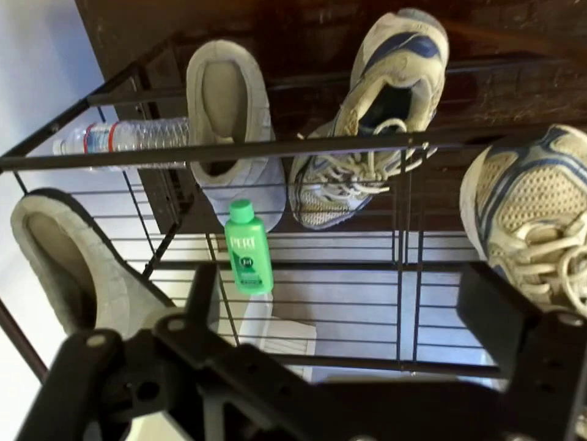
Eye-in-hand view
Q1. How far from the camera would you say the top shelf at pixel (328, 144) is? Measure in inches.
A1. I'd estimate 14.6 inches.

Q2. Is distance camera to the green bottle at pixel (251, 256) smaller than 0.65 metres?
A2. yes

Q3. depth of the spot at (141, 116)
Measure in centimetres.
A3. The camera is 62.4 centimetres from the spot at (141, 116).

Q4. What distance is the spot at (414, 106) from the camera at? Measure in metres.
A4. It's 0.442 metres away.

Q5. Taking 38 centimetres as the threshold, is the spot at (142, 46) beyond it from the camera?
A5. yes

